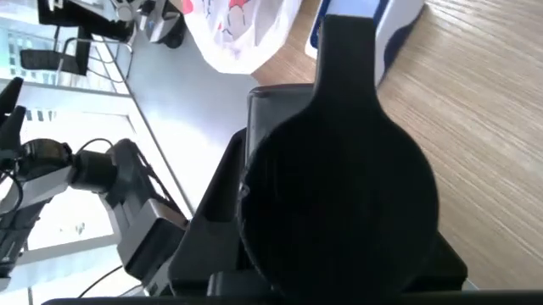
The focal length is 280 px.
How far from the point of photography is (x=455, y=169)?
261 millimetres

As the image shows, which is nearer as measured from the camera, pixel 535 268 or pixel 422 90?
pixel 535 268

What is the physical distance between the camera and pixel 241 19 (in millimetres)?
486

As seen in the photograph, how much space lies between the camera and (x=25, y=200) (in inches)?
18.77

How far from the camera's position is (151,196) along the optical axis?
1.730ft

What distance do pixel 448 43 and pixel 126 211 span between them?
0.57 metres

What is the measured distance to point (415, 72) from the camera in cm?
29.0

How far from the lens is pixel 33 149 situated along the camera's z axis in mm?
472

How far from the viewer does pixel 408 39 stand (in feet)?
0.97

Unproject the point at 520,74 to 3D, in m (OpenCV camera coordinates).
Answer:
(0.211, -0.063, 0.231)

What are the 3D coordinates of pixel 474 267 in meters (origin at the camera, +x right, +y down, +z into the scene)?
(0.184, 0.106, 0.247)

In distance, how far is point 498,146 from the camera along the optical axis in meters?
0.24

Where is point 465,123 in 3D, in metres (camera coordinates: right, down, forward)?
(0.182, -0.025, 0.257)

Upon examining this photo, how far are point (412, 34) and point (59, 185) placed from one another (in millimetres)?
610

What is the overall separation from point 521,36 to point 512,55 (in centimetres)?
1.6

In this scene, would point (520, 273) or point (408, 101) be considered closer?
point (520, 273)

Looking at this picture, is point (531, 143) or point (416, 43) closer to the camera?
point (531, 143)

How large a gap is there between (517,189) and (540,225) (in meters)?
0.03

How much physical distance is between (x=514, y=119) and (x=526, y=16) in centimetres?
8.6

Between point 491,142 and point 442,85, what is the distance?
0.07 metres

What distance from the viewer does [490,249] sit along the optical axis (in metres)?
0.24
